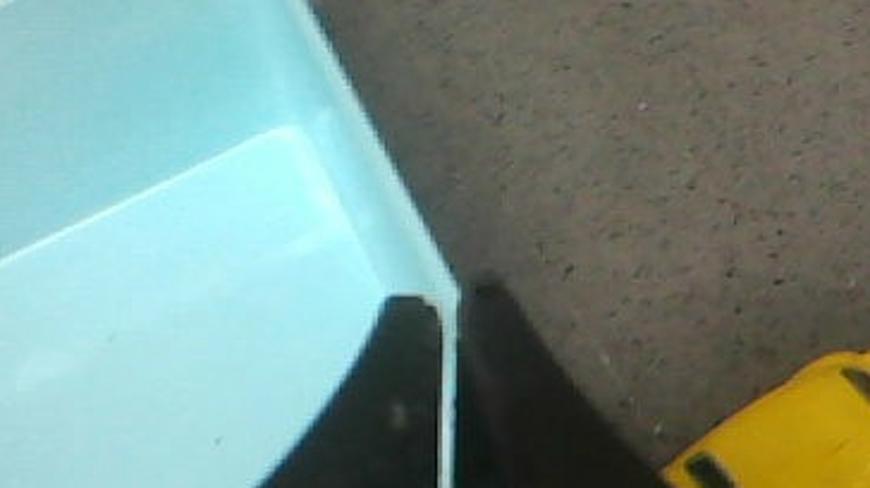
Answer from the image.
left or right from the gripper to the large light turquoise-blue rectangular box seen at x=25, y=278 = left
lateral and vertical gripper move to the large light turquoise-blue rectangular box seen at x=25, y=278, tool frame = 0.132 metres left, 0.120 metres down
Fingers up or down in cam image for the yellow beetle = down
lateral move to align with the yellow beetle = 0.107 metres right
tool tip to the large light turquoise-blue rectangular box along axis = 0.249 metres
